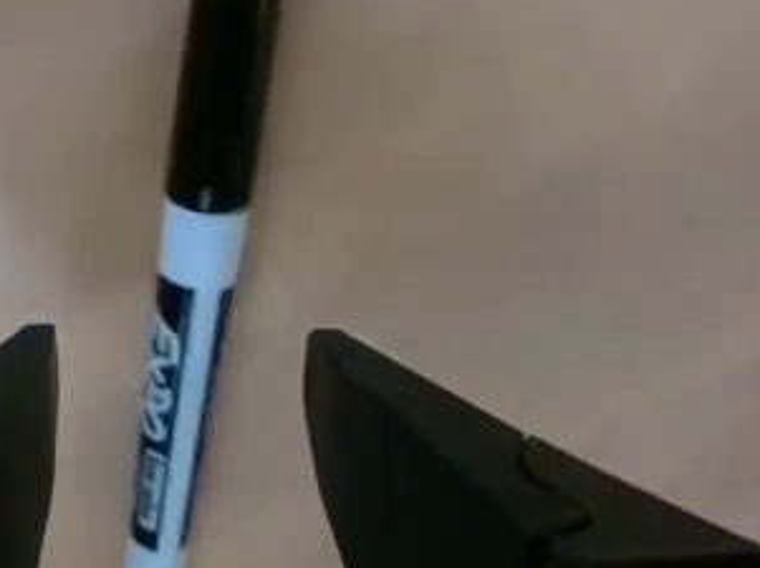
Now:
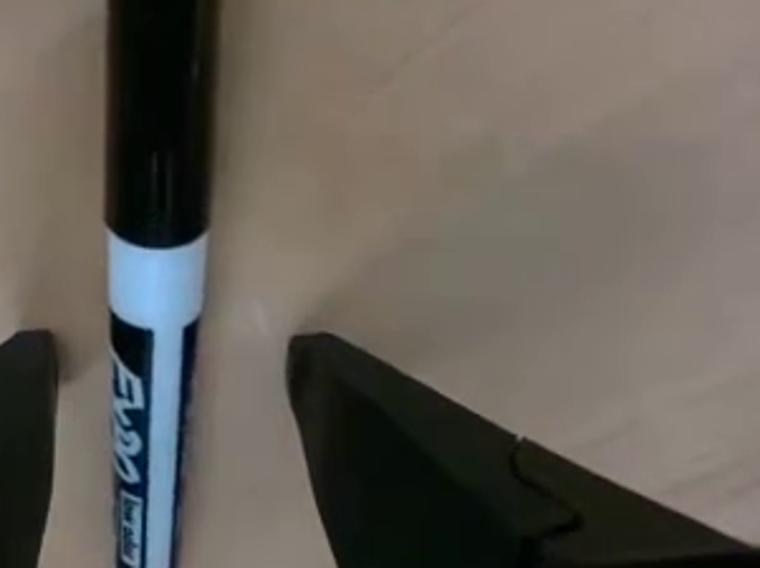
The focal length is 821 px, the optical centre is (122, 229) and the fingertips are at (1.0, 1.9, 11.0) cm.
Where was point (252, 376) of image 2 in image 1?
[274, 361]
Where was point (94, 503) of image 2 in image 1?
[116, 466]
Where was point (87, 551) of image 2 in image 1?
[103, 516]
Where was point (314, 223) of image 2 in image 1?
[347, 219]
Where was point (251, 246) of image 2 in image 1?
[285, 239]
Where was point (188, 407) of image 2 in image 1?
[216, 372]
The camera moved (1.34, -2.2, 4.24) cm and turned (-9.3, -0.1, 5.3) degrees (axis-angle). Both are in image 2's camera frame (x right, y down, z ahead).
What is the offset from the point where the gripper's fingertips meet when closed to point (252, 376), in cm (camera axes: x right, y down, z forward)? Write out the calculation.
Match in image 1: (274, 361)
Lens distortion: small
Corrected for the turn = (274, 361) rotated by (9.3, 0.1, -5.3) degrees = (279, 212)
Shift in y = 212 − 376 = -164 px
Pixels from centre = 212 − 229 = -17 px
Depth = (focal length × move down − pixels from centre × move ahead) / shift = (821 × (-2.2) − (-17) × 4.24) / (-164) = (-1806.2 − (-72.08)) / (-164) = -1734.12 / (-164) = 10.6 cm
Right of the camera = (x − centre x) × depth / focal length = (252 − 122) × 10.6 / 821 = 1.7 cm
Down from the camera = (y − centre y) × depth / focal length = (376 − 229) × 10.6 / 821 = 1.9 cm
From the fingertips = (right, down, depth) − fingertips = (1.7, 1.9, 10.6) − (1.0, 1.9, 11.0) = (0.7, 0.0, -0.4) cm
Would closing now pinch that exact spot? yes
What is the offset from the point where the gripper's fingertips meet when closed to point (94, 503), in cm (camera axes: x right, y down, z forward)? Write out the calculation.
Match in image 1: (116, 466)
Lens distortion: small
Corrected for the turn = (116, 466) rotated by (9.3, 0.1, -5.3) degrees = (133, 327)
Shift in y = 327 − 503 = -176 px
Pixels from centre = 327 − 229 = 98 px
Depth = (focal length × move down − pixels from centre × move ahead) / shift = (821 × (-2.2) − 98 × 4.24) / (-176) = (-1806.2 − 415.52) / (-176) = -2221.72 / (-176) = 12.6 cm
Right of the camera = (x − centre x) × depth / focal length = (94 − 122) × 12.6 / 821 = -0.4 cm
Down from the camera = (y − centre y) × depth / focal length = (503 − 229) × 12.6 / 821 = 4.2 cm
From the fingertips = (right, down, depth) − fingertips = (-0.4, 4.2, 12.6) − (1.0, 1.9, 11.0) = (-1.4, 2.3, 1.6) cm
Would closing now pinch that exact spot? no
